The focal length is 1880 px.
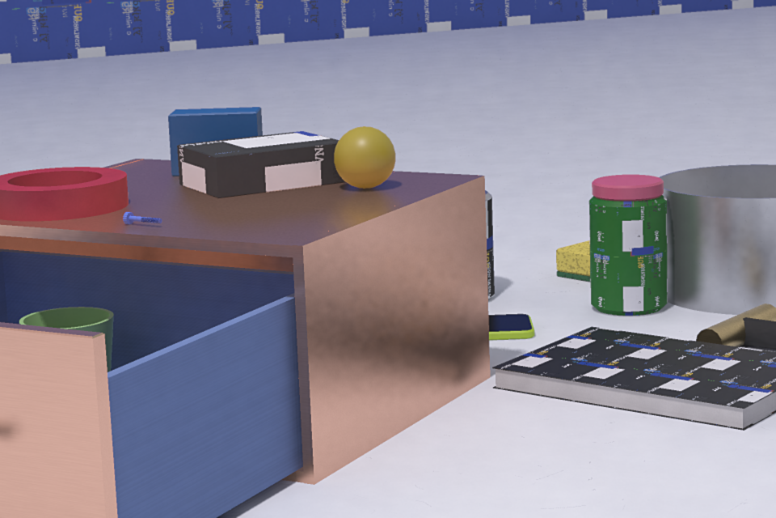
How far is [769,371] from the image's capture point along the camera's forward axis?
155.5 cm

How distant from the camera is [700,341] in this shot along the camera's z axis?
1.674 meters

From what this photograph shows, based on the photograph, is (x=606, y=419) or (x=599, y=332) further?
(x=599, y=332)

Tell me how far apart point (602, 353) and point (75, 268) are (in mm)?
457

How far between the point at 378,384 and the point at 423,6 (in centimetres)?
349.8

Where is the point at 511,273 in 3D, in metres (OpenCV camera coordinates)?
(0.134, 0.015, 2.040)

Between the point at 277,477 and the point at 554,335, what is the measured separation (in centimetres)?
48.5

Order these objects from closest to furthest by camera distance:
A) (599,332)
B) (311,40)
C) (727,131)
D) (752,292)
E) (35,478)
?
(35,478) → (599,332) → (752,292) → (727,131) → (311,40)

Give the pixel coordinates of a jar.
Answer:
[628, 244]

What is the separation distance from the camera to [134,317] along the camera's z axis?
4.975 ft

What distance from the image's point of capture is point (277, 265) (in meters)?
1.716

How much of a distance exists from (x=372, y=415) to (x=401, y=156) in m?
1.446

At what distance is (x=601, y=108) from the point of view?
3.308m

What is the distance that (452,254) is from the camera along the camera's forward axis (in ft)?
5.094

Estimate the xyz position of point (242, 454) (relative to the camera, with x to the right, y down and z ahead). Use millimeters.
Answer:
(-102, 136, 1310)

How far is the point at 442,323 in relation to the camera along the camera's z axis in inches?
60.82

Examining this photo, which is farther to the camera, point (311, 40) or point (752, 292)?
point (311, 40)

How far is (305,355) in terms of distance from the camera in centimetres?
135.3
